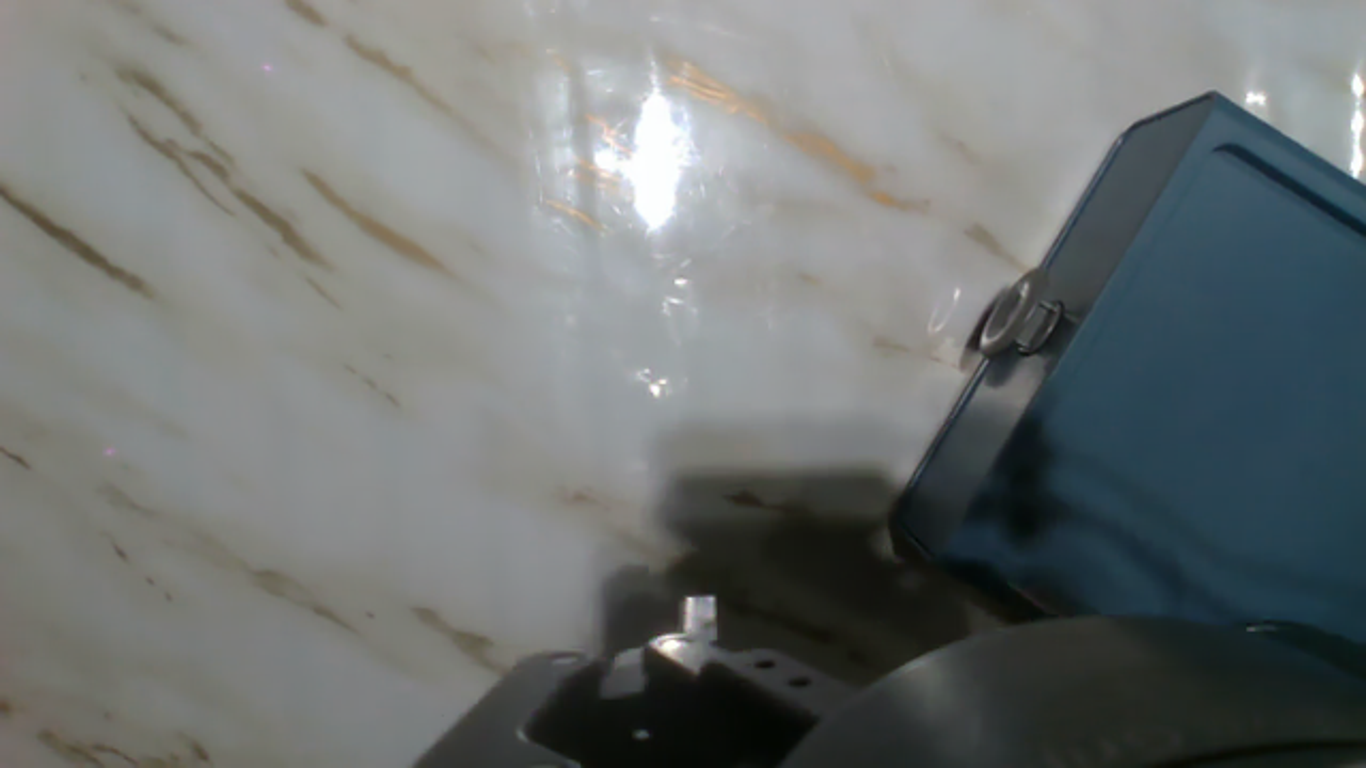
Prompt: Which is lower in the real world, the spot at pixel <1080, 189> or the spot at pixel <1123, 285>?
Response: spot at pixel <1080, 189>

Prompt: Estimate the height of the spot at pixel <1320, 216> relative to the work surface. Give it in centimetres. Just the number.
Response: 7.5

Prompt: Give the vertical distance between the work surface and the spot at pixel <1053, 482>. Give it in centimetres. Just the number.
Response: 7.3

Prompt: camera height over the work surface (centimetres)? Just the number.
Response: 42.5

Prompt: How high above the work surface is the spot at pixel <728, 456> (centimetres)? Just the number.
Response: 0.0

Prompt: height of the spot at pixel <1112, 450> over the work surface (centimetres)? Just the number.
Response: 7.3

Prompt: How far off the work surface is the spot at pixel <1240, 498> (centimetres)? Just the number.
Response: 7.1

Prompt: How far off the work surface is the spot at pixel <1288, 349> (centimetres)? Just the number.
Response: 7.3

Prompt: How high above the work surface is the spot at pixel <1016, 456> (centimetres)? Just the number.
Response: 7.4

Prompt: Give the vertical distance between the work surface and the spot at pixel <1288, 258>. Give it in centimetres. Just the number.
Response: 7.4

